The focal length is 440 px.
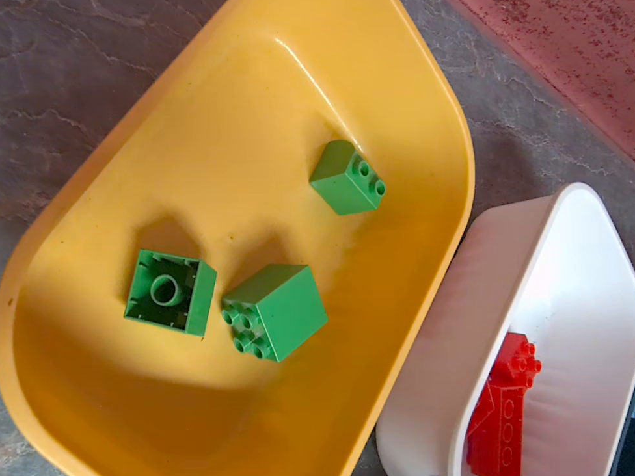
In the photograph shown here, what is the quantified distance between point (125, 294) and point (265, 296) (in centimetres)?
6.8

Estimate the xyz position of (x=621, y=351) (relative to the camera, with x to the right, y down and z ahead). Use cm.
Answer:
(22.7, 8.5, 41.6)

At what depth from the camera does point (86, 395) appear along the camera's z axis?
0.579 feet

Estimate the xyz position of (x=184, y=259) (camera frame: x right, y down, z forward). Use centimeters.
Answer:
(-6.0, 0.9, 19.1)

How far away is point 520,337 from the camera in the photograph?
1.277ft

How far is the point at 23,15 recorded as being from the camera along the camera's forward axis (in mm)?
174

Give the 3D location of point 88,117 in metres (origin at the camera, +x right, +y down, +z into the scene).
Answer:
(-0.109, -0.054, 0.191)

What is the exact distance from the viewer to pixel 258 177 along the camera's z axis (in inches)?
9.94

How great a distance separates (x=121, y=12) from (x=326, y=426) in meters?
0.216

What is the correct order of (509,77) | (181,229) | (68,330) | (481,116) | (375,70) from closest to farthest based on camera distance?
(68,330)
(181,229)
(375,70)
(481,116)
(509,77)

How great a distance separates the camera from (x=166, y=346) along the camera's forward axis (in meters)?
0.207

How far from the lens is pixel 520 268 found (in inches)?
12.31

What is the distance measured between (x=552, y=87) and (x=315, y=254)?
389 millimetres

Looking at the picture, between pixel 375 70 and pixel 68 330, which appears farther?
pixel 375 70

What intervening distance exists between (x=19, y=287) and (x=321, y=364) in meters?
0.167

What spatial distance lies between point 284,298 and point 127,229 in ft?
0.275

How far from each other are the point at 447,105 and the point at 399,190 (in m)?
0.052

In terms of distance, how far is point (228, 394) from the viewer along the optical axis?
0.230 metres

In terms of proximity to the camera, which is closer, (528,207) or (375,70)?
(375,70)

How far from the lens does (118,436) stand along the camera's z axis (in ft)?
0.598

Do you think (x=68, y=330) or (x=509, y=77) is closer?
(x=68, y=330)

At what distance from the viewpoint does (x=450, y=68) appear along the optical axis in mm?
390

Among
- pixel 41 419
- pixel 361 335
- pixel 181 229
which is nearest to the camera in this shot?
pixel 41 419
